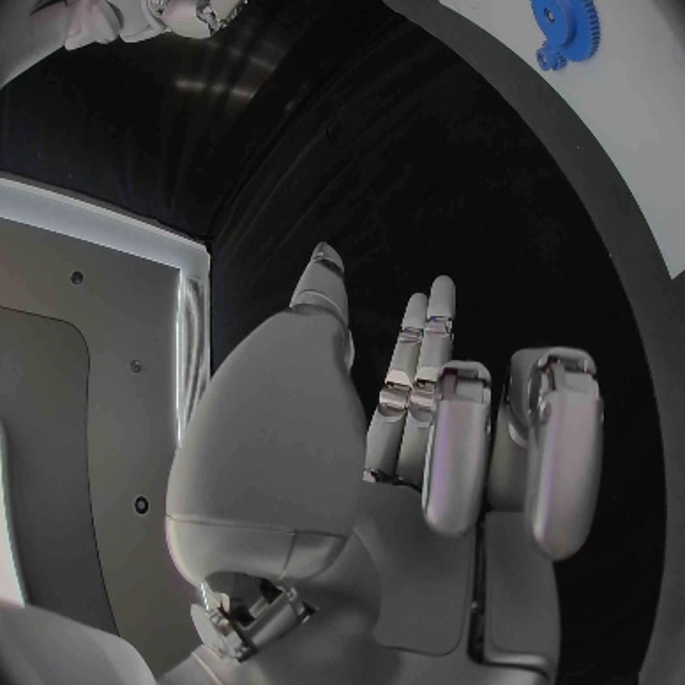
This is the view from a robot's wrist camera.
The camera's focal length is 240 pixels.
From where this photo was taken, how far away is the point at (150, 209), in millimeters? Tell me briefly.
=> The depth of the point at (150, 209) is 1011 millimeters.
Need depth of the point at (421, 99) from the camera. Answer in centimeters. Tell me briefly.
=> The point at (421, 99) is at a depth of 49.6 centimeters.
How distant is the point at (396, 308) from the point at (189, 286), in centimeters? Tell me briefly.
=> The point at (189, 286) and the point at (396, 308) are 120.1 centimeters apart.
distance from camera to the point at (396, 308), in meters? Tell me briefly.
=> The point at (396, 308) appears at a camera distance of 0.532 meters.
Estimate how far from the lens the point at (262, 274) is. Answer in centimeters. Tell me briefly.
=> Measured from the camera, the point at (262, 274) is 88.4 centimeters away.
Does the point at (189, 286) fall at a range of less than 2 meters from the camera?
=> yep
